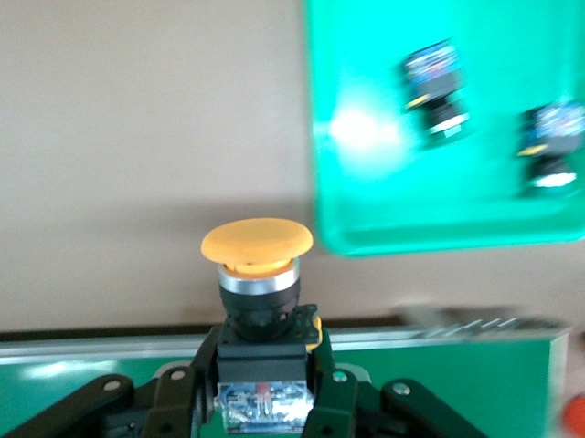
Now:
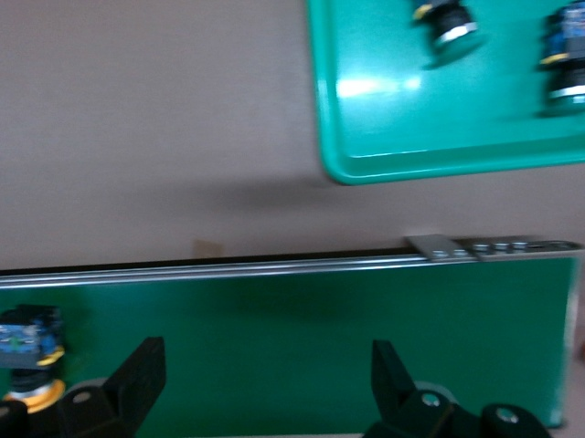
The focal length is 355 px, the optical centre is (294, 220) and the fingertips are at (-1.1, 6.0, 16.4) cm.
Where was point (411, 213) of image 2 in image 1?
[404, 283]
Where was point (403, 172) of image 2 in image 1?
[397, 248]
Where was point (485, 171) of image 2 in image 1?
[472, 249]
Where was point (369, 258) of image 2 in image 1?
[366, 330]
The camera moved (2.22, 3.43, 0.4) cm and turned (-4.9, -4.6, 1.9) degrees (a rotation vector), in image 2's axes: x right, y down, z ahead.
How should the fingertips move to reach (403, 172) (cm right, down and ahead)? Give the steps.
Same point in image 1: (397, 248)
Lens distortion: small
With the camera's turn undone = (397, 248) rotated by (4.9, 4.6, -1.9) degrees = (429, 214)
Disparity in y = 214 - 172 = 42 px
Pixels from centre = 214 - 220 = -6 px
Depth = (focal length * move down - pixels from centre * move ahead) / disparity = (355 * 3.43 - (-6) * 0.4) / 42 = (1217.65 - (-2.4)) / 42 = 1220.05 / 42 = 29.0 cm
Right of the camera = (x - centre x) * depth / focal length = (403 - 294) * 29.0 / 355 = 8.9 cm
Down from the camera = (y - centre y) * depth / focal length = (172 - 220) * 29.0 / 355 = -3.9 cm
Offset = (right, down, depth) - fingertips = (8.9, -3.9, 29.0) - (-1.1, 6.0, 16.4) = (10.0, -9.9, 12.6) cm
If I closed now, would that point be between the fingertips? no
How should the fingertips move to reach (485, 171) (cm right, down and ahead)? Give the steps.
Same point in image 1: (472, 249)
Lens distortion: small
With the camera's turn undone = (472, 249) rotated by (4.9, 4.6, -1.9) degrees = (509, 213)
Disparity in y = 213 - 171 = 42 px
Pixels from centre = 213 - 220 = -7 px
Depth = (focal length * move down - pixels from centre * move ahead) / disparity = (355 * 3.43 - (-7) * 0.4) / 42 = (1217.65 - (-2.8)) / 42 = 1220.45 / 42 = 29.1 cm
Right of the camera: about 15.9 cm
Down from the camera: about -4.1 cm
Offset = (right, down, depth) - fingertips = (15.9, -4.1, 29.1) - (-1.1, 6.0, 16.4) = (17.0, -10.1, 12.7) cm
If I closed now, would that point be between the fingertips? no
